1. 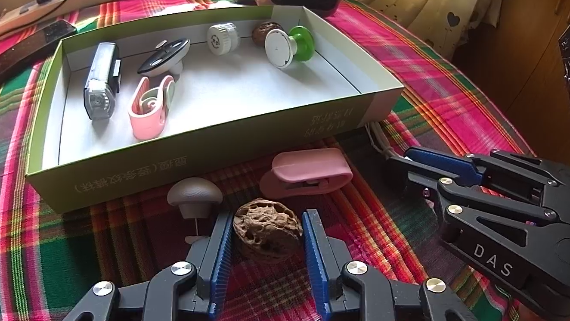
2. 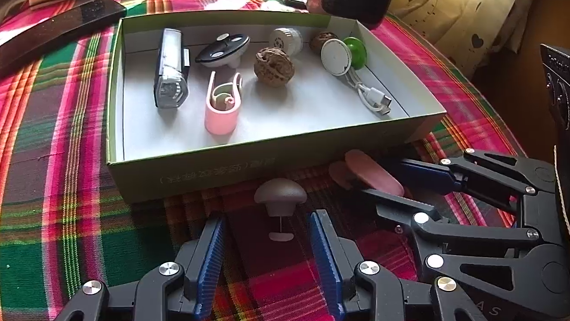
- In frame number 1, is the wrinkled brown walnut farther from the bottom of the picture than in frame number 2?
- no
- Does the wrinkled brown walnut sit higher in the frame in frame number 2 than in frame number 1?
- yes
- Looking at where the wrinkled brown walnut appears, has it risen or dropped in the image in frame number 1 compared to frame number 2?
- dropped
